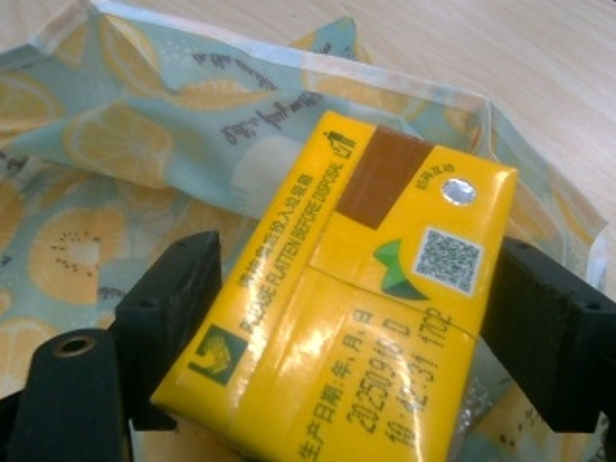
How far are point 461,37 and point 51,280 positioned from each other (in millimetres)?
289

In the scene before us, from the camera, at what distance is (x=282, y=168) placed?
12.7cm

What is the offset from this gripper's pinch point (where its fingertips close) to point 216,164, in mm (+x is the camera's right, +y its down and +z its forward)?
(-38, -28, 22)

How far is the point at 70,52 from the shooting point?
14.7 cm

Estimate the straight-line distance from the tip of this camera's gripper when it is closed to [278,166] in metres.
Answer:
0.035

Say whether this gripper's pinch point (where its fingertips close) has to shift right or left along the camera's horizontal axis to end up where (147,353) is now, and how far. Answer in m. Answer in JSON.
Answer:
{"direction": "left", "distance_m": 0.033}

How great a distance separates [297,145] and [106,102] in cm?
7.1

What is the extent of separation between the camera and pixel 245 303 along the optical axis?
6.0cm

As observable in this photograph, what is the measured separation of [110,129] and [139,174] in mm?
18

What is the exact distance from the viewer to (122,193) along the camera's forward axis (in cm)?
19.5

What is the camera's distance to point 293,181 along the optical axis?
8.0 centimetres

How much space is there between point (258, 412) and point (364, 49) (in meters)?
0.272

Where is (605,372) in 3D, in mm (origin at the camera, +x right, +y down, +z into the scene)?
(46, 22, 65)

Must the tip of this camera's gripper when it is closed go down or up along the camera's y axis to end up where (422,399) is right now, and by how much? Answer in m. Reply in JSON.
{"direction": "down", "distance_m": 0.018}

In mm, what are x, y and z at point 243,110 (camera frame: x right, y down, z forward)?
(-20, -38, 133)

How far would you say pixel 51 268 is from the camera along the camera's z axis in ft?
0.584

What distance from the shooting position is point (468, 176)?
0.079m

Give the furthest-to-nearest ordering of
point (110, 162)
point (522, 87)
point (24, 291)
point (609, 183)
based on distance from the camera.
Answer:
1. point (522, 87)
2. point (609, 183)
3. point (24, 291)
4. point (110, 162)

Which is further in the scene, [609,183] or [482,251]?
[609,183]

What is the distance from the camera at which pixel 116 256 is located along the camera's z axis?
18.0cm

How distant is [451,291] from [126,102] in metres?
0.124

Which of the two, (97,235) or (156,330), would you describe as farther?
(97,235)

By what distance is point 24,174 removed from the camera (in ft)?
0.636

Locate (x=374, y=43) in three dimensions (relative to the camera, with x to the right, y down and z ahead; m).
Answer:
(0.045, -0.127, 0.283)

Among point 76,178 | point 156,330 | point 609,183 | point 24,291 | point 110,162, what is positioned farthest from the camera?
point 609,183

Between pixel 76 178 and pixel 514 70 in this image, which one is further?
pixel 514 70
